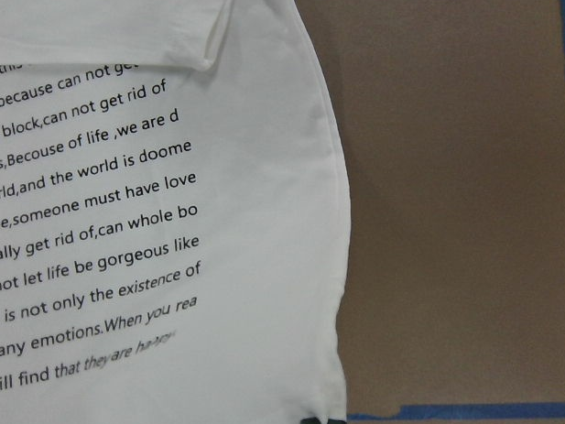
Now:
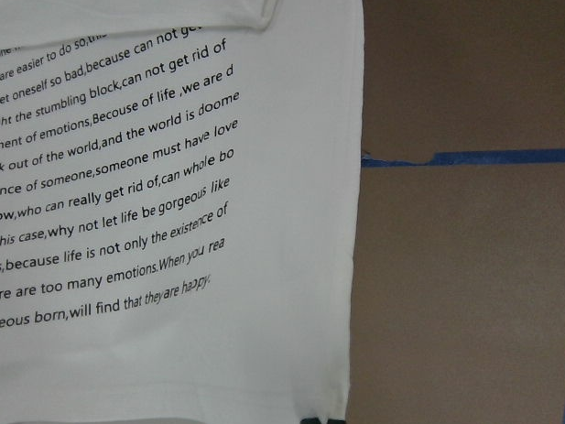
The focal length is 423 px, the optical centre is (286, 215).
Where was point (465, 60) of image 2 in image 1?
[423, 306]
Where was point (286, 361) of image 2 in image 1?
out of view
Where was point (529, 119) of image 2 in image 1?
[498, 370]
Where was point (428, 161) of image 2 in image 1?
[394, 414]
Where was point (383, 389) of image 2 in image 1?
out of view
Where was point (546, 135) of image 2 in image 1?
[518, 387]
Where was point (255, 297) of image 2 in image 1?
out of view
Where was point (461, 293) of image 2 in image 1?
out of view
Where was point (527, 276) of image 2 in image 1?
out of view
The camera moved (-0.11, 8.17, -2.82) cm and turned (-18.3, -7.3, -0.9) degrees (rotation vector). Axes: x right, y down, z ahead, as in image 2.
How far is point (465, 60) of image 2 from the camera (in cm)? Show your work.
Match in image 1: (423, 306)
Lens distortion: small
With the camera's turn undone = (423, 306) rotated by (18.3, 7.3, 0.9) degrees = (482, 173)
Shift in y = 173 - 60 = 113 px
Pixels from centre = 173 - 215 = -42 px
Depth = (focal length * move down - pixels from centre * move ahead) / shift = (423 * 8.17 - (-42) * (-2.82)) / 113 = (3455.91 - 118.44) / 113 = 3337.47 / 113 = 29.5 cm
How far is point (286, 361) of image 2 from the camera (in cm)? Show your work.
Match in image 1: out of view, so can't triangulate
Depth by eye: about 22.3 cm
